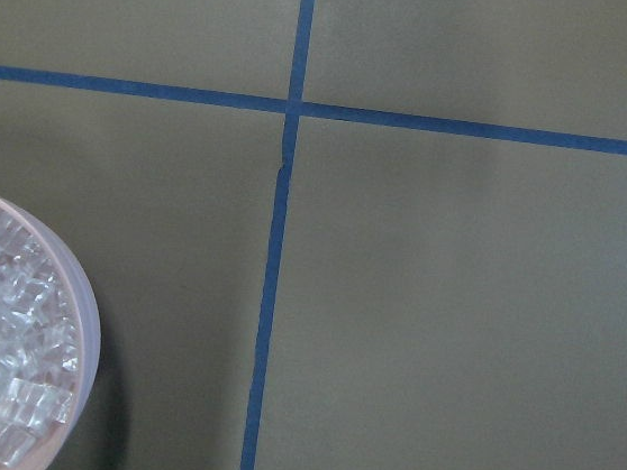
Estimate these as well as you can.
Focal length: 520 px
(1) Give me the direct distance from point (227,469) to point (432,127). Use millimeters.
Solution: Roughly 290 millimetres
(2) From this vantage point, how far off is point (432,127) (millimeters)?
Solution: Roughly 376 millimetres
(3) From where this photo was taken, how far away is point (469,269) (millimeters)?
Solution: Roughly 377 millimetres
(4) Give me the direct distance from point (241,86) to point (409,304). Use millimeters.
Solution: Roughly 201 millimetres
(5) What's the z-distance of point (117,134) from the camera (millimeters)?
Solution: Roughly 378 millimetres
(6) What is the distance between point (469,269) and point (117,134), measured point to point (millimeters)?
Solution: Roughly 274 millimetres
